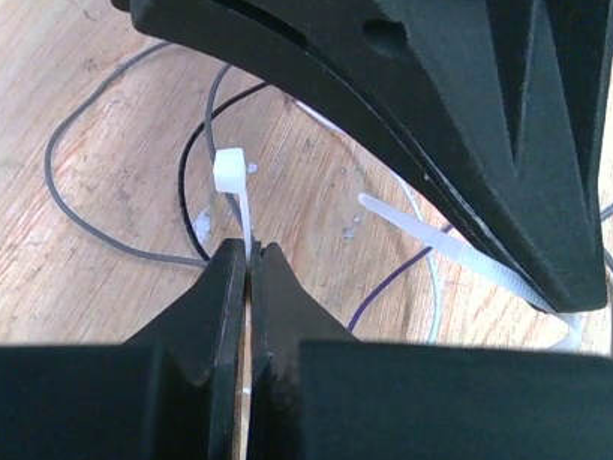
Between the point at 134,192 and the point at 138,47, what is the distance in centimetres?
9.6

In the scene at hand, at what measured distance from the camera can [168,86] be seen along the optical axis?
296mm

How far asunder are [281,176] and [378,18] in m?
0.158

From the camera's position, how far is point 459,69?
0.412 ft

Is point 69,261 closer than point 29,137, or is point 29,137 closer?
point 69,261

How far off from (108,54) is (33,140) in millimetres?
64

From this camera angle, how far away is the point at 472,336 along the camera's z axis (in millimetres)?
216

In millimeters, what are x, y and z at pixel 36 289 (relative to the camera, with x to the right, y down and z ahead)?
(-120, 27, 252)

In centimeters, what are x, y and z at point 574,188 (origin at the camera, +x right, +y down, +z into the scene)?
(6.1, -1.0, 13.9)

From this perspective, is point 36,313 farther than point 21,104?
No

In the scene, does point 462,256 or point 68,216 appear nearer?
point 462,256

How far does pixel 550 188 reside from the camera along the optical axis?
0.444ft

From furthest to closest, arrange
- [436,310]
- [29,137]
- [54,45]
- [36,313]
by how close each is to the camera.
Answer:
[54,45] → [29,137] → [36,313] → [436,310]

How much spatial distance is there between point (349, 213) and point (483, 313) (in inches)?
2.53

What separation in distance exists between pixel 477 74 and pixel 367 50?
30 millimetres

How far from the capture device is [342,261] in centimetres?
23.7

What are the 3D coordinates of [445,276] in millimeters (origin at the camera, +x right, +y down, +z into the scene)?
(52, 17, 228)

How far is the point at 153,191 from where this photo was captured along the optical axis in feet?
0.874

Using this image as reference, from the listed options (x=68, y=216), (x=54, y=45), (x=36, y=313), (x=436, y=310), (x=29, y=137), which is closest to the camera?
(x=436, y=310)

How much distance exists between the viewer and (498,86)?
131 mm

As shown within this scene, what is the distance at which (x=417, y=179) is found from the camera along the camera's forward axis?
0.135 meters

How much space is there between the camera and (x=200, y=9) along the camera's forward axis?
11.4 cm

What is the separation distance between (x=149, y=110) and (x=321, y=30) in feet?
0.652
